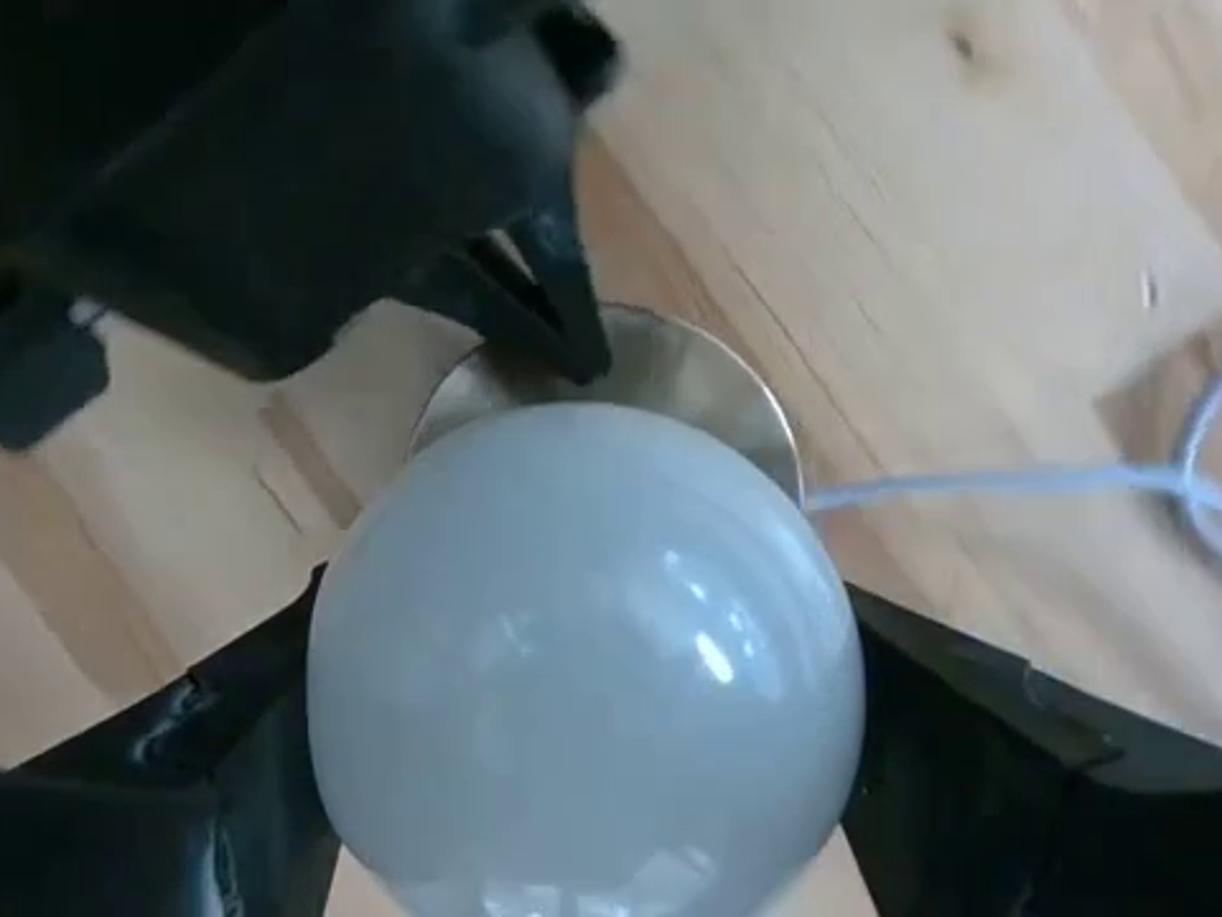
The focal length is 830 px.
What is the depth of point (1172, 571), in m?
0.200
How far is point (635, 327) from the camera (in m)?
0.196
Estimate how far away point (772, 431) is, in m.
0.192
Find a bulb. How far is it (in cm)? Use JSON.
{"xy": [589, 676], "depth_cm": 7.1}
